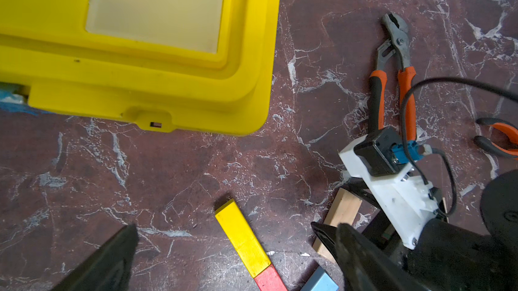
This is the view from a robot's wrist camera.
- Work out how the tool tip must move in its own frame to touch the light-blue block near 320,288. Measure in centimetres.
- 11.2 cm to the right, 22.5 cm down, 8.4 cm forward
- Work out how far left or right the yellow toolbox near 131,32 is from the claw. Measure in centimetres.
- 5.5 cm to the left
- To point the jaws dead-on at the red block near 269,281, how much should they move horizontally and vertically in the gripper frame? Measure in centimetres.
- 4.4 cm to the right, 20.9 cm down
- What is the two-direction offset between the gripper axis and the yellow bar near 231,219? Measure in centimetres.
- 0.6 cm to the left, 14.2 cm down
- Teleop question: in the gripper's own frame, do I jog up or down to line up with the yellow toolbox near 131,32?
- Up
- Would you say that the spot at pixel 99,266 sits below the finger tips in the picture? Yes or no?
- Yes
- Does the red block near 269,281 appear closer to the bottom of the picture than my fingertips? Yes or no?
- Yes
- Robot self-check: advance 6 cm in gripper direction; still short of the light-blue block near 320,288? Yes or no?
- Yes
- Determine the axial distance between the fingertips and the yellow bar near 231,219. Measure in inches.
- 4.6 in
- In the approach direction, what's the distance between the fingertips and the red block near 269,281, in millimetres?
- 84 mm
